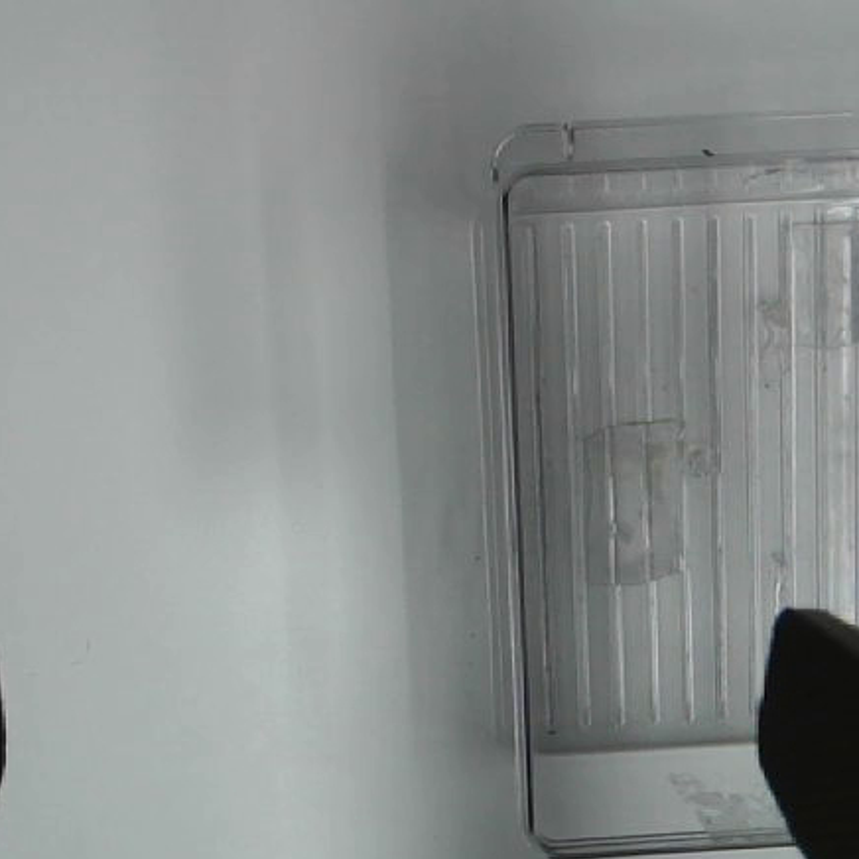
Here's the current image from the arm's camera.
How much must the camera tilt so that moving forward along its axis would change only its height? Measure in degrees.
About 7 deg.
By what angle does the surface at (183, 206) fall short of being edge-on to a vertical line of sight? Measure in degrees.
About 90 deg.
